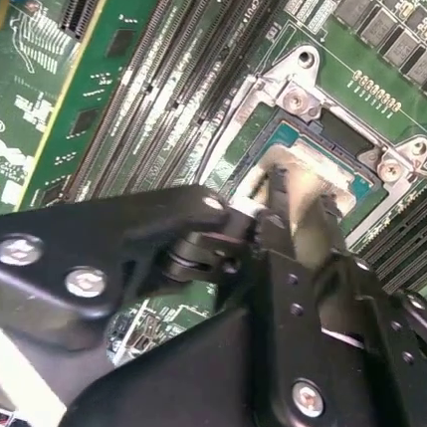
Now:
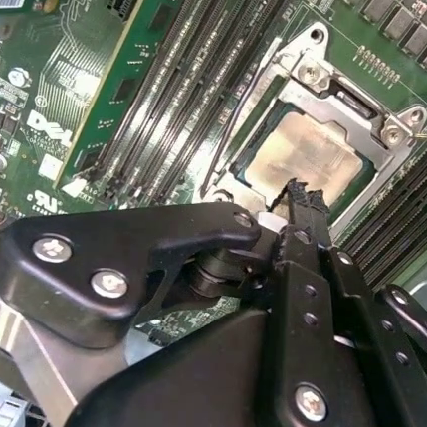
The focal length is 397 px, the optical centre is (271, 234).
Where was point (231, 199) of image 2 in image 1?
hidden
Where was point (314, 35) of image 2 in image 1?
[302, 58]
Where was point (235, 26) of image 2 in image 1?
[211, 47]
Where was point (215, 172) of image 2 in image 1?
hidden
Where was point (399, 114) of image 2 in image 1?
[399, 146]
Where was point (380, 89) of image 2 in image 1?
[378, 118]
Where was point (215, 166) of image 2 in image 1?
hidden
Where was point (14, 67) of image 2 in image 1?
out of view
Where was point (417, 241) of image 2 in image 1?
[415, 276]
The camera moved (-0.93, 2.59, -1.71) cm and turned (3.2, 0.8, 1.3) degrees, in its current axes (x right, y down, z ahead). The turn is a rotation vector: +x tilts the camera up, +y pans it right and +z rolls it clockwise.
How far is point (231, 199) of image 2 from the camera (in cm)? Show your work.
Match in image 1: hidden, so can't triangulate
Depth ≈ 18.7 cm
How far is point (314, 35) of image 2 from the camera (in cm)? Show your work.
Match in image 1: (302, 58)
Lens distortion: small
With the camera's turn undone = (302, 58) rotated by (-3.2, -0.8, -1.3) degrees = (292, 83)
Disparity in y = 83 - 35 = 48 px
Pixels from centre = 83 - 234 = -151 px
Depth = (focal length * move down - pixels from centre * move ahead) / disparity = (397 * 2.59 - (-151) * (-1.71)) / 48 = (1028.23 - 258.21) / 48 = 770.02 / 48 = 16.0 cm
